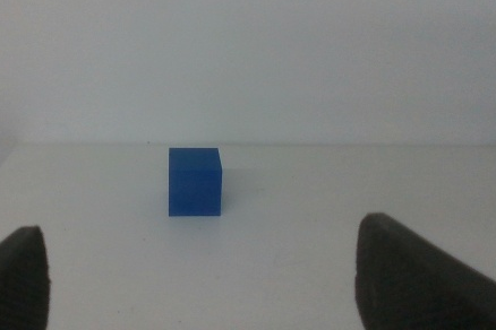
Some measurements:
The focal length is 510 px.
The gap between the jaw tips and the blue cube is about 35.5 cm.
